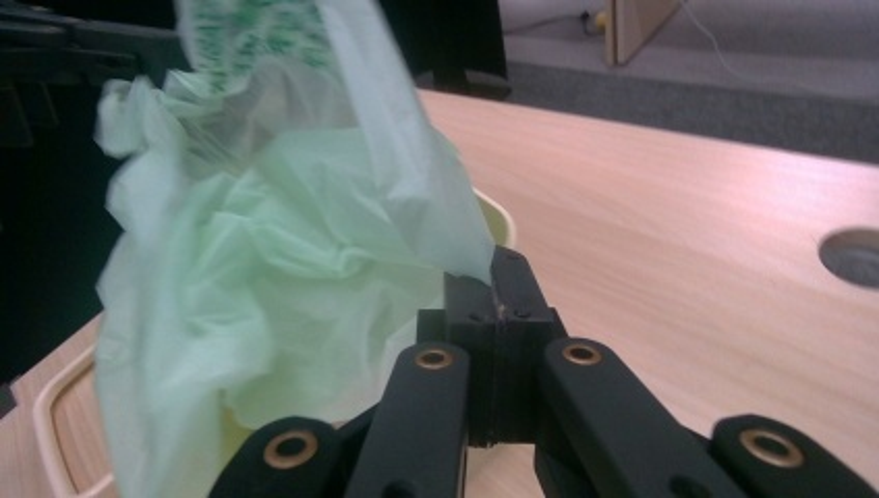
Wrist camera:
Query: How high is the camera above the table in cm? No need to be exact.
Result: It's 27cm up.
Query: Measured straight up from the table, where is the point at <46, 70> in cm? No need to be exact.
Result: It's 24cm up.
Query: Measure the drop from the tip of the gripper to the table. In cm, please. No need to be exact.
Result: I'd estimate 19cm.
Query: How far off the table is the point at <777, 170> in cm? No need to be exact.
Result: It's 0cm up.
